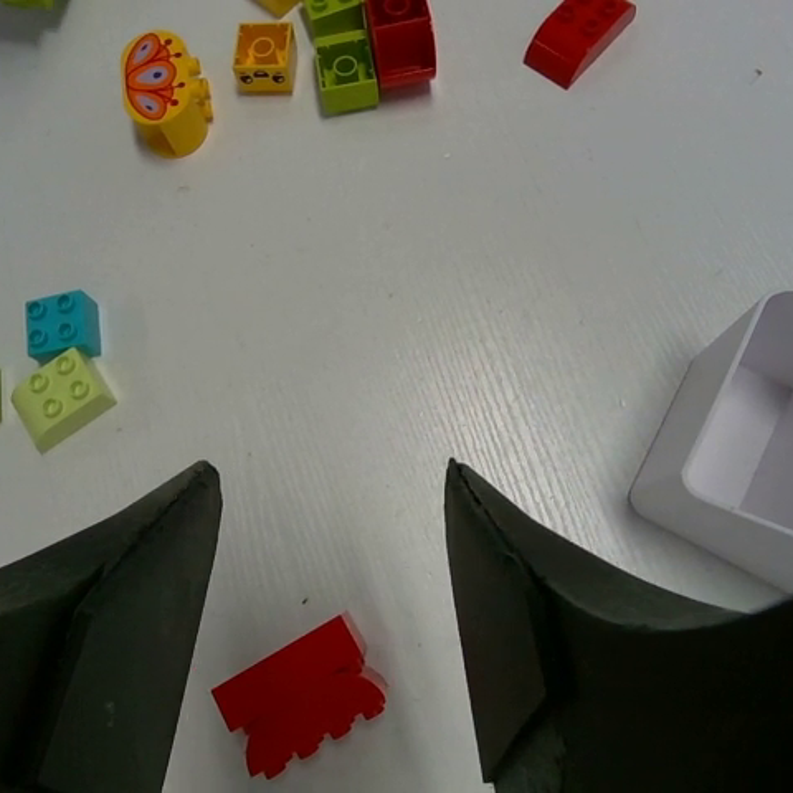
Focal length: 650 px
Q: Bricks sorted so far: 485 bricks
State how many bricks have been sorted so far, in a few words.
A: 485 bricks sorted.
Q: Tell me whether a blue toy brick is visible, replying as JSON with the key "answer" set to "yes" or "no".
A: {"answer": "yes"}
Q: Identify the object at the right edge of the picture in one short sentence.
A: It is a pale, open-topped plastic container.
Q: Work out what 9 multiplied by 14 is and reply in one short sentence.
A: 9 multiplied by 14 is 126.
Q: Is the tool tip left of the white containers near (780, 448)? Write 1 for yes and 0 for no.
A: 1
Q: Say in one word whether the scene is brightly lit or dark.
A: Bright
Q: The white containers near (780, 448): how far in front of the fingers, along the direction the hand points?
A: about 0.087 meters
